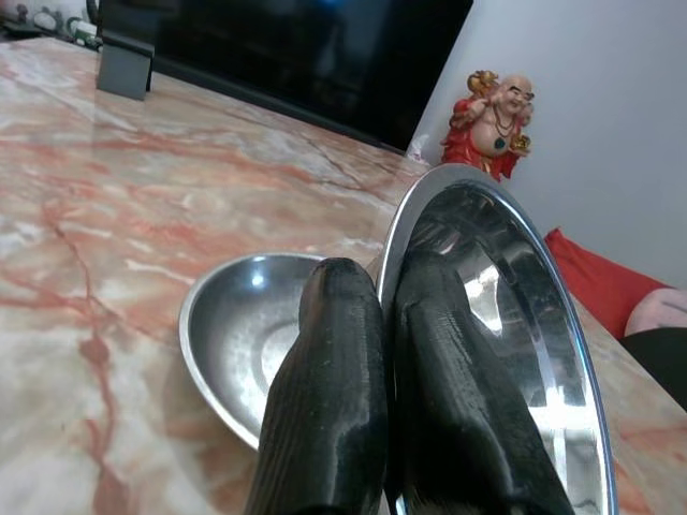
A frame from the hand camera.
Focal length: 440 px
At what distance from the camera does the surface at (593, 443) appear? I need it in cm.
It's roughly 18.0 cm from the lens.
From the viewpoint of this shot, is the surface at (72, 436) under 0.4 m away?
Yes
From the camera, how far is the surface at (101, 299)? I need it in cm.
That's 28.0 cm.
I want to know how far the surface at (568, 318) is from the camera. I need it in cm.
19.0 cm from the camera.
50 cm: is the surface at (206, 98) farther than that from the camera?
Yes
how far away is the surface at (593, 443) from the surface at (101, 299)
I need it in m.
Best guess: 0.284 m.
